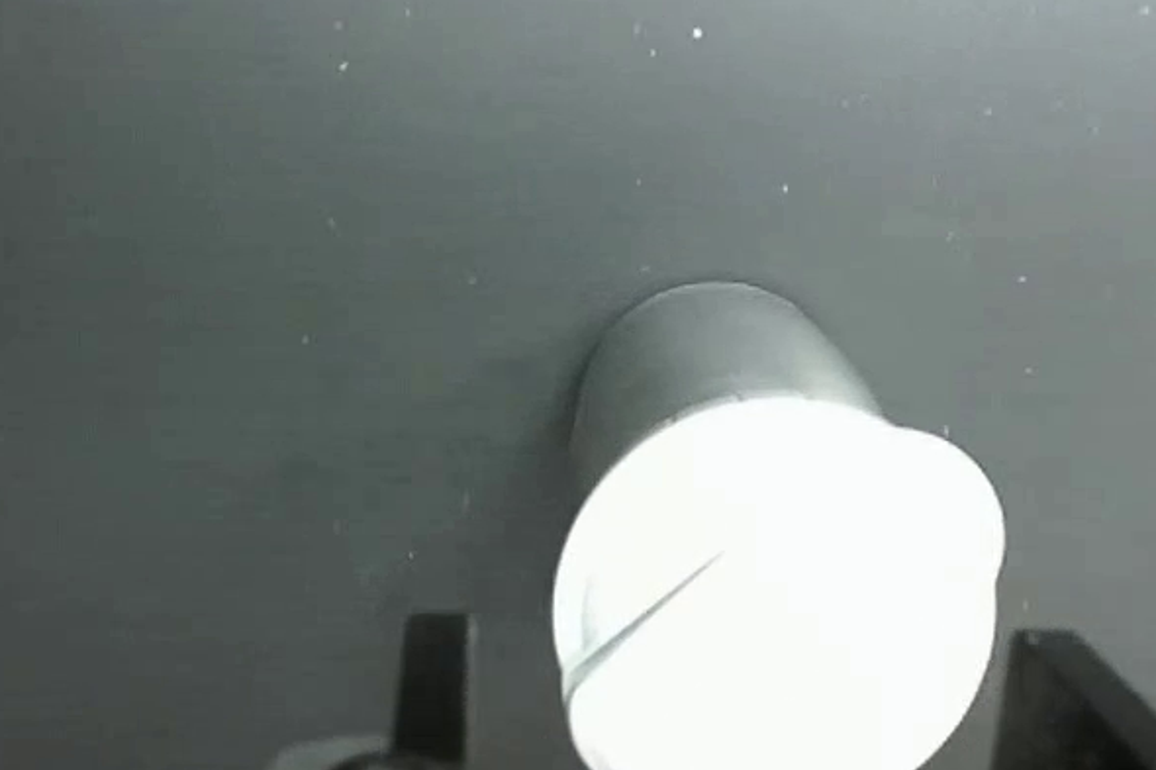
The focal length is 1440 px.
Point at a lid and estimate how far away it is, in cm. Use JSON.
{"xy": [788, 594], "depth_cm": 28.6}
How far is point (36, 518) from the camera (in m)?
0.554
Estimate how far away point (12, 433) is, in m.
0.546
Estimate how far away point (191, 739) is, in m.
0.575
